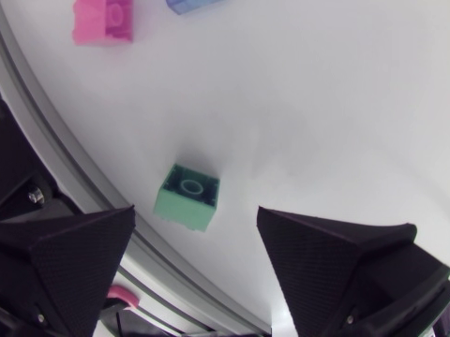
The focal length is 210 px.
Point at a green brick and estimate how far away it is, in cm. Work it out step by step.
Location: (187, 196)
Endpoints: (160, 189), (215, 208)
Apparent size = √((215 - 160)² + (208 - 189)²) = 58 px
Actual size ≈ 3.0 cm
Distance from the camera = focal length × actual size / apparent size = 210 × 3.0 / 58 = 10.9 cm
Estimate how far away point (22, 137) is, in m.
0.099
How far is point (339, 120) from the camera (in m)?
0.108
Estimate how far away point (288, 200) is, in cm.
13.5
